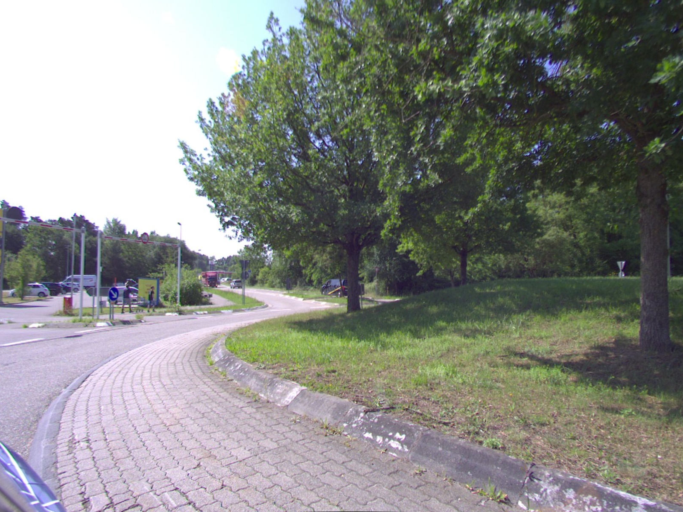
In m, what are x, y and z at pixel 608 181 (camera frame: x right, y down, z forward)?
(4.60, -1.23, 7.18)

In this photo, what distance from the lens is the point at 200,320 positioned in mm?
20481

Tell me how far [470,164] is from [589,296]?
3733 mm

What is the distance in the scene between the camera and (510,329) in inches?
282

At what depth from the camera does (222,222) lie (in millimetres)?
14359

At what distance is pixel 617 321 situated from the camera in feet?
22.3

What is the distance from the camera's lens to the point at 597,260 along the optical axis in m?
38.7

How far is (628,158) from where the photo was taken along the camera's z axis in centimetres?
556

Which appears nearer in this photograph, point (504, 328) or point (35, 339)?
point (504, 328)

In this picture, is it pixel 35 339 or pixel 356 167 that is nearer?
pixel 356 167

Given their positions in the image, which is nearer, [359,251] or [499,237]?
[359,251]

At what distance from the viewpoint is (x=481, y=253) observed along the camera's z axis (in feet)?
63.4

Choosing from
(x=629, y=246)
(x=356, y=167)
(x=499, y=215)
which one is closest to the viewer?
(x=356, y=167)

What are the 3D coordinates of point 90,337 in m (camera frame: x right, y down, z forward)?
(-7.89, 2.48, 13.65)

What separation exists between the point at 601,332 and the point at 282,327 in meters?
7.92

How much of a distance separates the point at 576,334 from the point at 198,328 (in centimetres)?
1314

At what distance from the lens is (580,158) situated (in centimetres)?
657

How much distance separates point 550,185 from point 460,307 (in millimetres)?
3279

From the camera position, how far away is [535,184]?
751cm

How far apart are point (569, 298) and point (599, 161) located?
4.17 m

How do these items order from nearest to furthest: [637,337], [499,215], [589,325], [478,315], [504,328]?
1. [637,337]
2. [589,325]
3. [504,328]
4. [478,315]
5. [499,215]

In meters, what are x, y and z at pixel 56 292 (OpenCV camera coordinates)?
(-34.74, 4.41, 53.17)

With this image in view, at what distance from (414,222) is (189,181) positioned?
6.97m
